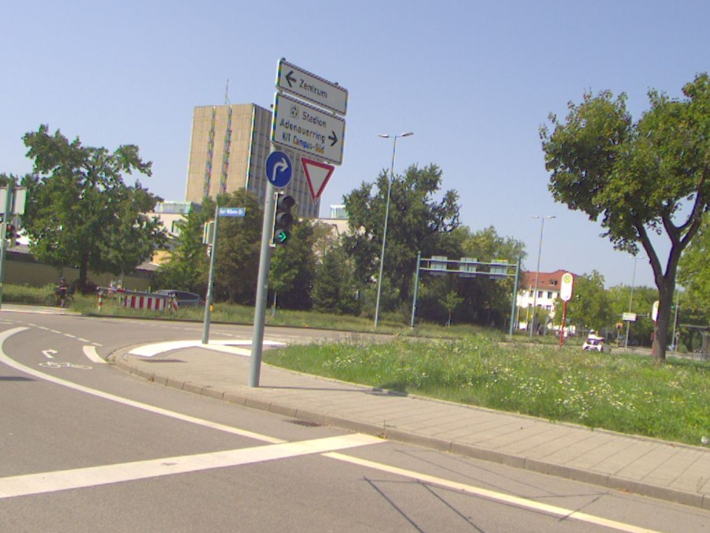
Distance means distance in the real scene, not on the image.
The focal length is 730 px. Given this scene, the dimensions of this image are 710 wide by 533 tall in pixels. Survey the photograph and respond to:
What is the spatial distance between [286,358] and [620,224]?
14.4 metres

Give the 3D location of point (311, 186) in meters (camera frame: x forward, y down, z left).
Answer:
(12.77, -1.31, 0.73)

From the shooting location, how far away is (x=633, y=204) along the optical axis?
81.5 ft

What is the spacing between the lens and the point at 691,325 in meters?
47.0

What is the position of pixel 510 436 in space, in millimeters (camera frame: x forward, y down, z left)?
(9892, 2261, -2161)

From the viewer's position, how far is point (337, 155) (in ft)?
43.3

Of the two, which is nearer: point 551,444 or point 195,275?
point 551,444

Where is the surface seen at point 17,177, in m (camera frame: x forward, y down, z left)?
(53.85, -5.97, 23.89)

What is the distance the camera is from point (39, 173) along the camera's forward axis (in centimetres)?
5410

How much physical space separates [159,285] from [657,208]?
57.4 metres

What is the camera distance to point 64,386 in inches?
424

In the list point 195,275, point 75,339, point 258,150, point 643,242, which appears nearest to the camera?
point 258,150

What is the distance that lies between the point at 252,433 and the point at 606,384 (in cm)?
850

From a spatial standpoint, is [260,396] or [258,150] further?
[258,150]

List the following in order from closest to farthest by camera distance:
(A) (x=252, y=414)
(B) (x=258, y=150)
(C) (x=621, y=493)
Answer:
(C) (x=621, y=493), (A) (x=252, y=414), (B) (x=258, y=150)

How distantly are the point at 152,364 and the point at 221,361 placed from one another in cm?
189

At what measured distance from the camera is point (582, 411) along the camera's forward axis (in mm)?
11413

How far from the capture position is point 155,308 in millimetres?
32745

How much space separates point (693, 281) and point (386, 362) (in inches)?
2136

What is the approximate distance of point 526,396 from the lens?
1186 cm

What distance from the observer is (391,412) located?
429 inches

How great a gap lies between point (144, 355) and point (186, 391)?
4538 millimetres

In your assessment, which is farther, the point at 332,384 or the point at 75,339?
the point at 75,339
